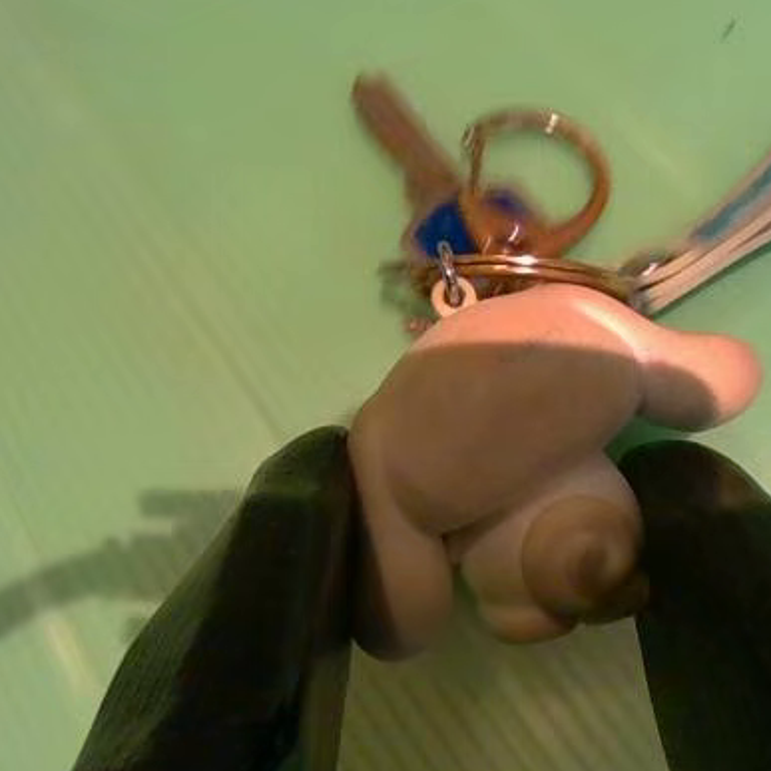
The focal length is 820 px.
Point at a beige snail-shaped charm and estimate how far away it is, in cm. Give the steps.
Location: (487, 475)
Opposite edges: (550, 285), (562, 632)
Apparent size = √((562 - 550)² + (632 - 285)²) = 347 px
Actual size ≈ 3.7 cm
Distance from the camera = focal length · actual size / apparent size = 820 · 3.7 / 347 = 8.7 cm
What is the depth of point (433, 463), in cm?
8.1
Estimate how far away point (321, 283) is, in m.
0.138
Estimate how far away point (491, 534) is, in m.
0.085
